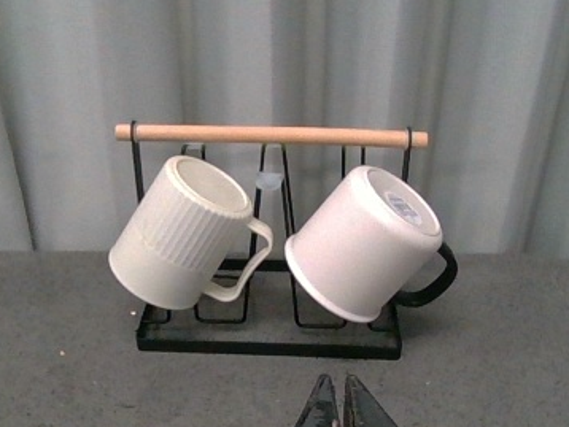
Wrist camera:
closest to lens, the spot at column 364, row 232 or the spot at column 228, row 102 = spot at column 364, row 232
which farther the spot at column 65, row 246 vs the spot at column 331, row 253 = spot at column 65, row 246
the spot at column 65, row 246 ↔ the spot at column 479, row 123 distance (metres) = 0.460
the spot at column 228, row 102 distance from the spot at column 272, row 161 (metres) = 0.107
